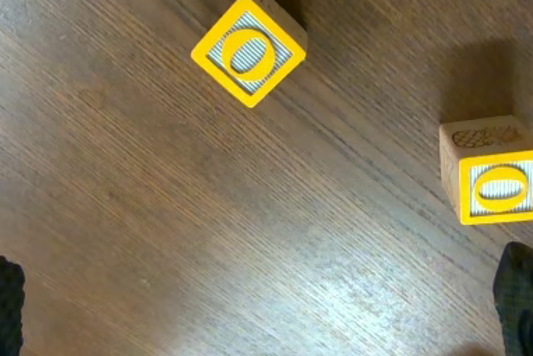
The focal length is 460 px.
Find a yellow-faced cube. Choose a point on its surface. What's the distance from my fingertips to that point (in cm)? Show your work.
Where the fingertips would meet: at (239, 280), depth ≈ 9.5 cm
Yellow-faced cube: at (249, 50), depth ≈ 15.9 cm
Ahead = object depth - fingertip depth = 15.9 - 9.5 = 6.4 cm
Right of the fingertips ≈ 0.3 cm
Down from the fingertips ≈ -5.8 cm
Distance = sqrt(ahead^2 + right^2 + down^2) = sqrt(6.4^2 + 0.3^2 + (-5.8)^2) = 8.6 cm
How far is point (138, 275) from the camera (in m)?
0.251
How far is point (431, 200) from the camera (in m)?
0.207
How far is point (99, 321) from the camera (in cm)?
27.1
